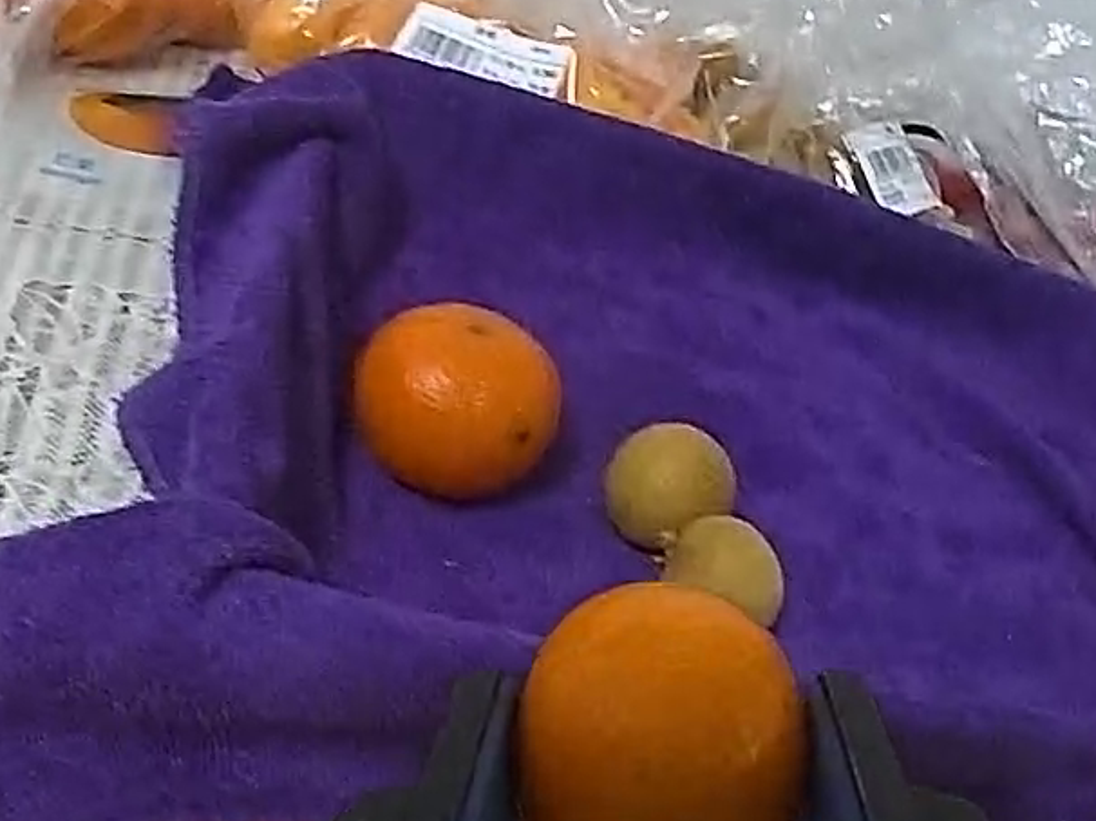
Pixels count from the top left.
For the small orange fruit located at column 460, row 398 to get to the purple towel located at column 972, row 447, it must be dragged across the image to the right.
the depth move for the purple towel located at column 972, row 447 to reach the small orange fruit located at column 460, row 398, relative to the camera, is closer
